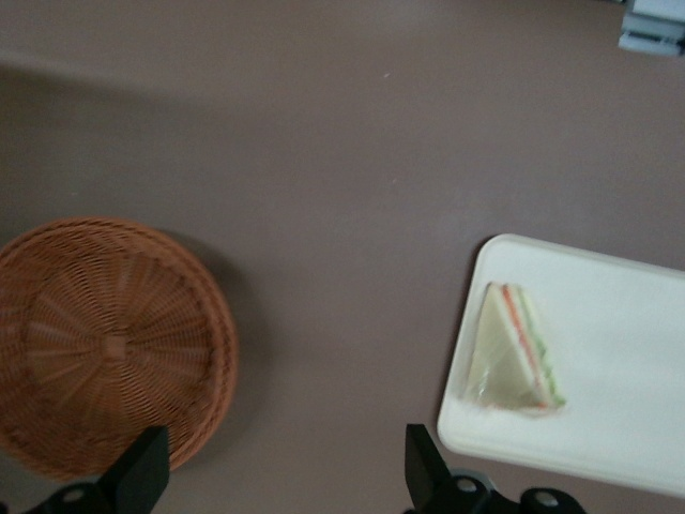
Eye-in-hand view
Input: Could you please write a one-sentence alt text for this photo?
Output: A robot's view from above of a round woven container and a white tray holding some wrapped food on a plain brownish-grey surface.
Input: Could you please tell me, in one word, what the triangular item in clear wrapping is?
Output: Sandwich
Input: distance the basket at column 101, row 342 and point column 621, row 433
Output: 62.5 centimetres
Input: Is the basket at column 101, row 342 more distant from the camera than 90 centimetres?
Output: no
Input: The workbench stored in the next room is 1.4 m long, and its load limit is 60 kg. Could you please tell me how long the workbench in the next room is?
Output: 1.4 m long
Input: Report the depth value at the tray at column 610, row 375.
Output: 49.7 centimetres
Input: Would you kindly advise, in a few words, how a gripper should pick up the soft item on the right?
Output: Grip gently to avoid squashing it.
